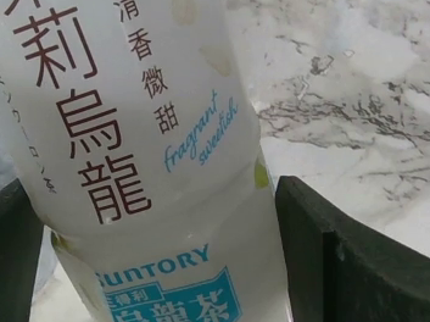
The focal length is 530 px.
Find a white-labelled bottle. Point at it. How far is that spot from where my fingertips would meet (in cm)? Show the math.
Where the fingertips would meet: at (159, 185), depth ~ 14.9 cm
White-labelled bottle: at (102, 67), depth ~ 10.1 cm
Ahead = object depth - fingertip depth = 10.1 - 14.9 = -4.8 cm
Right of the fingertips ~ -0.9 cm
Down from the fingertips ~ -2.8 cm
Distance = sqrt(ahead**2 + right**2 + down**2) = sqrt((-4.8)**2 + (-0.9)**2 + (-2.8)**2) = 5.6 cm
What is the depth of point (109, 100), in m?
0.104
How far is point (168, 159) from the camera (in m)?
0.110
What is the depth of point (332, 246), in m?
0.093
